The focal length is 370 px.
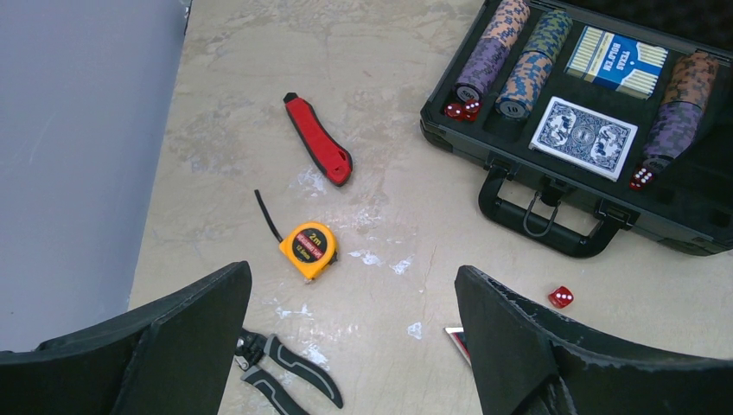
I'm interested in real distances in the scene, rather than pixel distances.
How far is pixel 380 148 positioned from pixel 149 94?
0.338m

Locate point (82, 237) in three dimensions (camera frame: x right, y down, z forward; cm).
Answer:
(-31.7, 3.1, 40.5)

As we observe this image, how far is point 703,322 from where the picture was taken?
372 mm

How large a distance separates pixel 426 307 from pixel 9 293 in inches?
15.44

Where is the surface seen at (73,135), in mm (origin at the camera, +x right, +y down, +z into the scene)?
(-323, -80, 400)

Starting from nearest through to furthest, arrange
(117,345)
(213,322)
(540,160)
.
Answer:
(117,345), (213,322), (540,160)

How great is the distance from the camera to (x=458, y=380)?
378 millimetres

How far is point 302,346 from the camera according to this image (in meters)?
0.405

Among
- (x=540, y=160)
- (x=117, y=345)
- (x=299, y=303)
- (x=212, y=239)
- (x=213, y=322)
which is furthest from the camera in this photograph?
(x=212, y=239)

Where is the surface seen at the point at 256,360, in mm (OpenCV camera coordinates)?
(-123, 161, 397)

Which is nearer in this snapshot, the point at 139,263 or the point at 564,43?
the point at 564,43

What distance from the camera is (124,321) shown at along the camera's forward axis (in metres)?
0.087

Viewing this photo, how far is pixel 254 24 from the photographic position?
1.849 ft

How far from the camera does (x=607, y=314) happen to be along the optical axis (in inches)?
15.09

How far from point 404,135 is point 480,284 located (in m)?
0.377

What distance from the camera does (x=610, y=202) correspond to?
0.369 metres

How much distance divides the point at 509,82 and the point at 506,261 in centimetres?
19.8

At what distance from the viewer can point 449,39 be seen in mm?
517

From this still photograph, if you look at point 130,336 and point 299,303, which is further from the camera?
point 299,303

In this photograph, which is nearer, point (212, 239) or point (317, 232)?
point (317, 232)

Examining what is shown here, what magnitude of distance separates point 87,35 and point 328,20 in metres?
0.303

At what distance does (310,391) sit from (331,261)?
0.449ft

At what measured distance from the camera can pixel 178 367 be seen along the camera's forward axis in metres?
0.091
